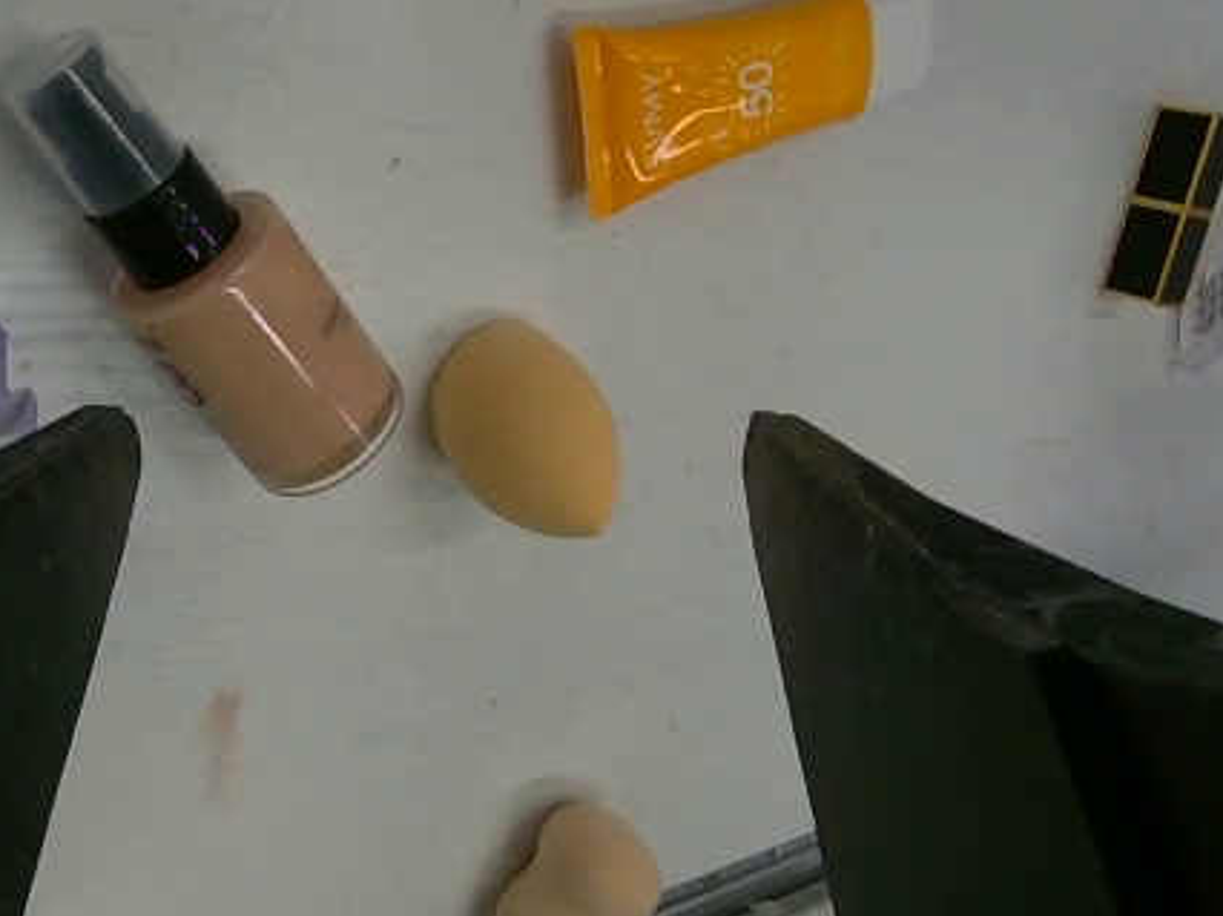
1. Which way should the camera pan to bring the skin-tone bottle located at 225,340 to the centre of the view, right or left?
Left.
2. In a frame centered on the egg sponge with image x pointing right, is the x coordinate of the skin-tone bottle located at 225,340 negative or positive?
Negative.
